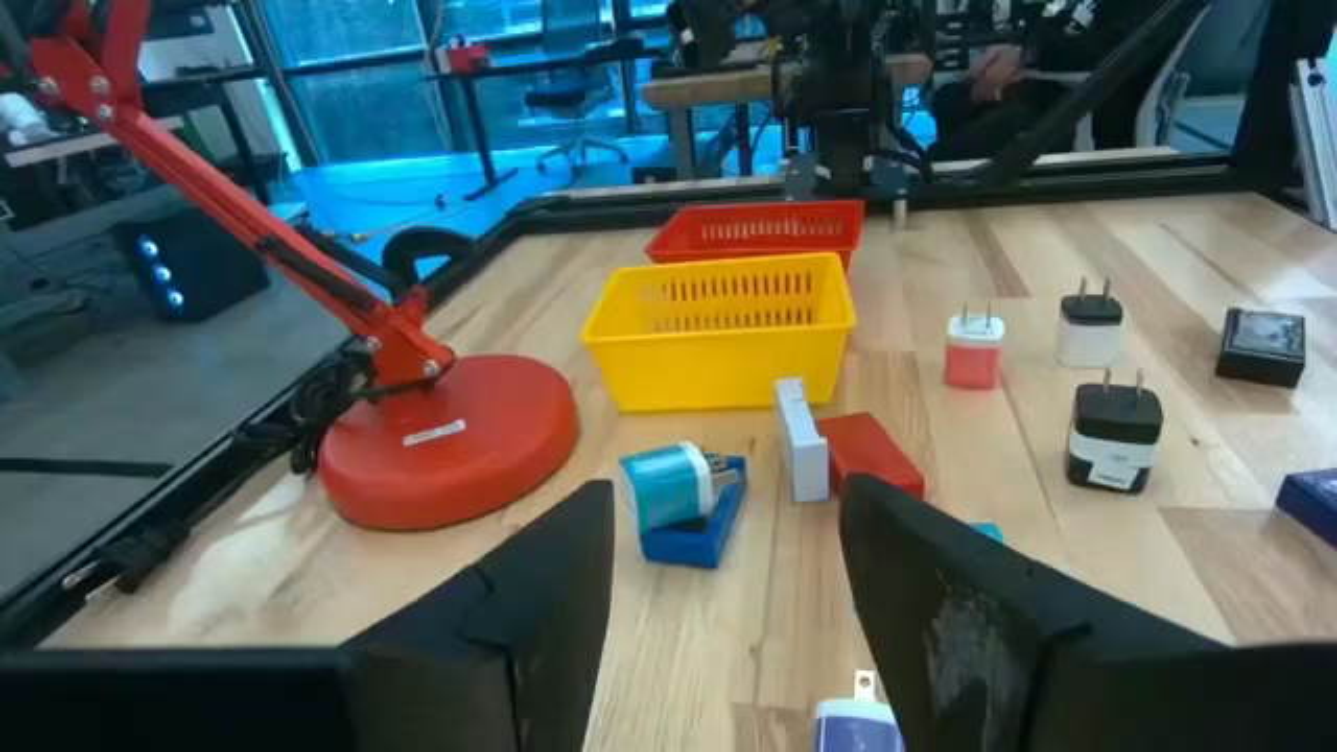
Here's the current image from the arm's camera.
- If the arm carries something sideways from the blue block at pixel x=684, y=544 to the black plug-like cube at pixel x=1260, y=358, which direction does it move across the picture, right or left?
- Right
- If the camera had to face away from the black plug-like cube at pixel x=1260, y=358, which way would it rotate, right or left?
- Left
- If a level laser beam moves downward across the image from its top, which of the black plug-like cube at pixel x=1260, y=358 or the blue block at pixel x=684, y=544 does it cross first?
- The black plug-like cube
